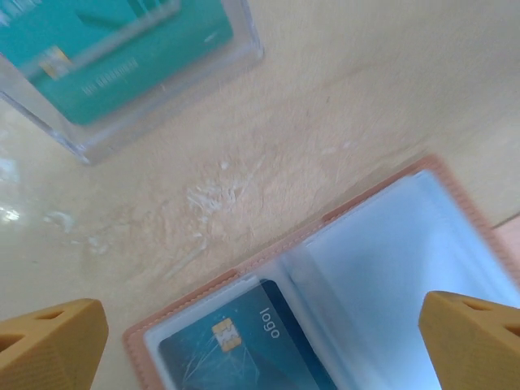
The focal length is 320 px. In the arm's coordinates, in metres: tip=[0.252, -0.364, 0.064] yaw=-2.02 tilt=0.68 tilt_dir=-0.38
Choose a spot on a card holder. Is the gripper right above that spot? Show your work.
Card holder: pixel (351, 276)
Going straight down, the gripper lands at: (263, 297)
Gap right in the picture: about 0.036 m
Gap up in the picture: about 0.008 m
Picture right, in the arm's axes = (cos(yaw), sin(yaw)) = (cos(-2.02), sin(-2.02)) = (-0.434, -0.901)
Picture up, in the arm's axes = (-sin(yaw), cos(yaw)) = (0.901, -0.434)
Move = gap right * picture right + gap up * picture up = 0.036 * (-0.434, -0.901) + 0.008 * (0.901, -0.434) = (-0.008, -0.036) m
Target = tip + move = (0.252, -0.364) + (-0.008, -0.036) = (0.244, -0.400) m
Distance to move = sqrt((-0.008)^2 + (-0.036)^2) = 0.037 m
Lined up (within 0.02 m)? 0.037 >= 0.02, so no
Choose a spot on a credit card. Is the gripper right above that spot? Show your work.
Credit card: pixel (249, 344)
Going straight down, the gripper lands at: (263, 297)
Gap right in the picture: about -0.005 m
Gap up in the picture: about -0.017 m
Picture right, in the arm's axes = (cos(yaw), sin(yaw)) = (cos(-2.02), sin(-2.02)) = (-0.434, -0.901)
Picture up, in the arm's axes = (-sin(yaw), cos(yaw)) = (0.901, -0.434)
Move = gap right * picture right + gap up * picture up = -0.005 * (-0.434, -0.901) + (-0.017) * (0.901, -0.434) = (-0.013, 0.012) m
Target = tip + move = (0.252, -0.364) + (-0.013, 0.012) = (0.239, -0.352) m
Distance to move = sqrt((-0.013)^2 + 0.012^2) = 0.018 m
Lined up (within 0.02 m)? 0.018 < 0.02, so yes
